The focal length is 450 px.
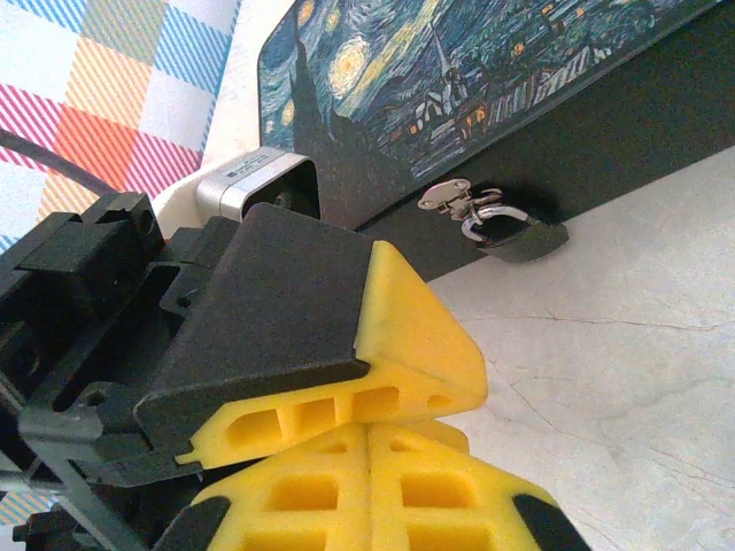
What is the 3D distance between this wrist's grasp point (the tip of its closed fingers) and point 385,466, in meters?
0.022

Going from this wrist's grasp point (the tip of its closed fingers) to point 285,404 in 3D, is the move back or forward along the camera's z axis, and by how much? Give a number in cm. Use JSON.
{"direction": "back", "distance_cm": 1.7}

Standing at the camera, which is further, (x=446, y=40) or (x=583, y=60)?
(x=446, y=40)

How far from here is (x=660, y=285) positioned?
18.1cm

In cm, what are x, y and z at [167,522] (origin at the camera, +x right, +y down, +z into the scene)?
(-4.6, 5.8, 10.5)

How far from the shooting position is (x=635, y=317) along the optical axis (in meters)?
0.186

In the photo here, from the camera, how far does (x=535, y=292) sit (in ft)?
0.725

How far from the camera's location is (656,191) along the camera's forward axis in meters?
0.188

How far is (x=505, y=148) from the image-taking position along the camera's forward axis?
0.504 feet

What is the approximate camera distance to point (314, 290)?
0.085m

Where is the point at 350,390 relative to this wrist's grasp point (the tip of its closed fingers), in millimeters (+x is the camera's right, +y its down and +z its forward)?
(-3, -15, -15)

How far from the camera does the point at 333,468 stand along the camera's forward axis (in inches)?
2.82

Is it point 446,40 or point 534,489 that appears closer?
point 534,489

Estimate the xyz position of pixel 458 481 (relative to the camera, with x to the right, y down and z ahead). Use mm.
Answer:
(15, 32, 70)

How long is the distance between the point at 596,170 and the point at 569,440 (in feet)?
0.380

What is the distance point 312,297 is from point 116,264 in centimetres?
4.4

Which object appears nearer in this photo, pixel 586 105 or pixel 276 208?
pixel 276 208

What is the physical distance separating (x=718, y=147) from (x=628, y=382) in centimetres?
9.7

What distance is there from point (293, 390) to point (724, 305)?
17.1 centimetres

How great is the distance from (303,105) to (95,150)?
0.465 meters

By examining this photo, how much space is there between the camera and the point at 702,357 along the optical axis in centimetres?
16.7

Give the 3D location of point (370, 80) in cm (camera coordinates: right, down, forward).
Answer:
(0.4, -9.0, 20.7)

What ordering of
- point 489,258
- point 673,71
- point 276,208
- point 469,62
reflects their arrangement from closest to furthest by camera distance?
point 276,208 < point 673,71 < point 469,62 < point 489,258

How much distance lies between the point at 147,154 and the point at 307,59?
1.495 ft

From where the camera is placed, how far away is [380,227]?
0.640 feet

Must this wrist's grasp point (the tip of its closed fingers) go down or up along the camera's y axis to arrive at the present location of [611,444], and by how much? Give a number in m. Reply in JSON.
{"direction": "down", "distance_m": 0.034}

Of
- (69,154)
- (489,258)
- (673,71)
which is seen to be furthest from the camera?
(69,154)
